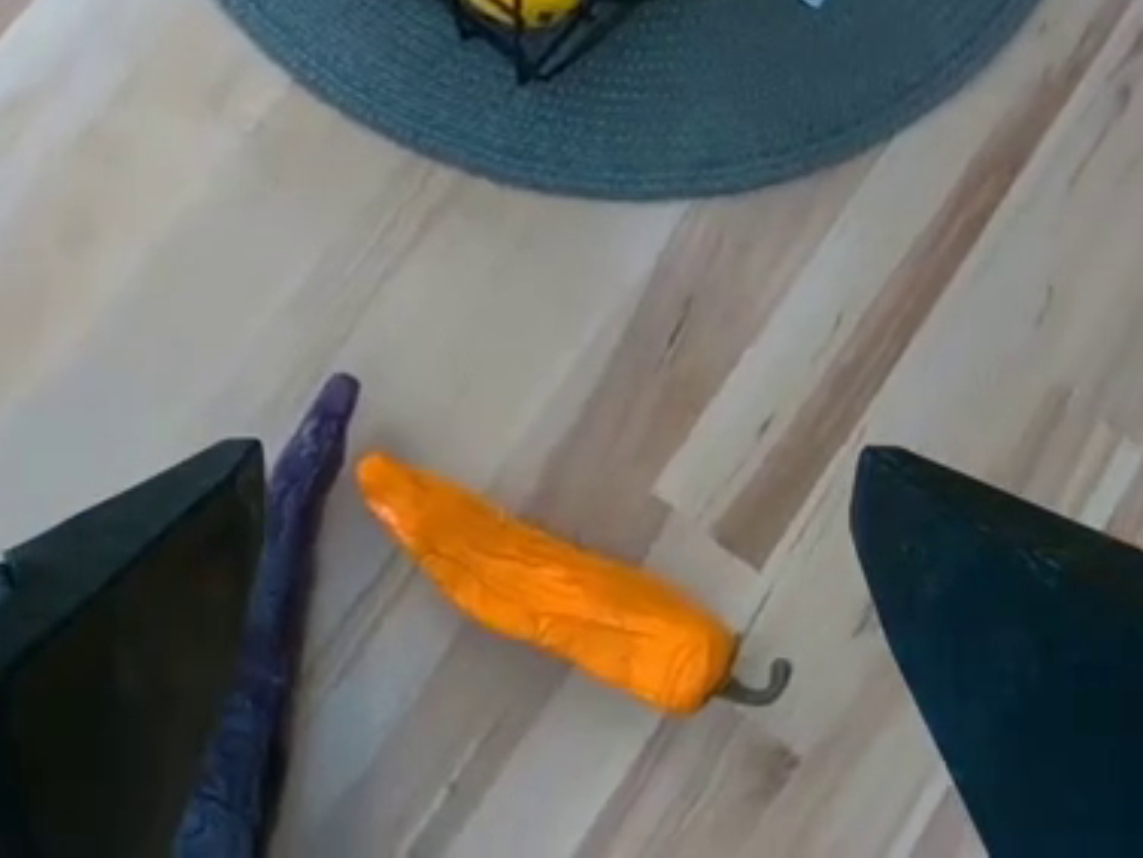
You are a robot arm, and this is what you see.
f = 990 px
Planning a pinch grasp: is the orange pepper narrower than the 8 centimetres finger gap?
yes

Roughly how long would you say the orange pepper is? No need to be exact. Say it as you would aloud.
fourteen centimetres

